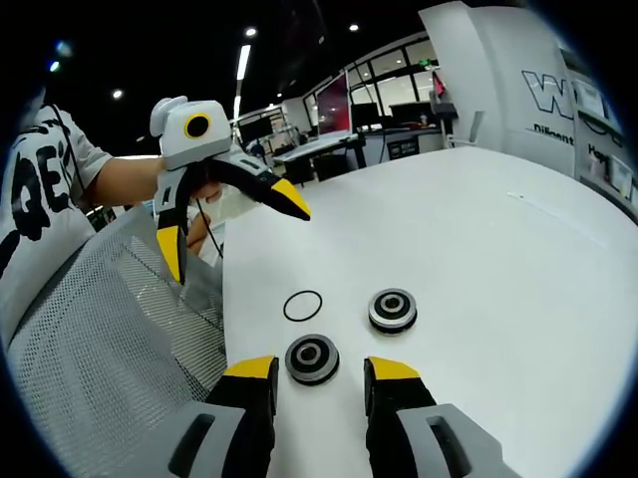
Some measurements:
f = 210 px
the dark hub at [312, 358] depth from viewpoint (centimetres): 14.6
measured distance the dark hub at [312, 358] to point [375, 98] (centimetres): 475.7
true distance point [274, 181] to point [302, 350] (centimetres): 15.5
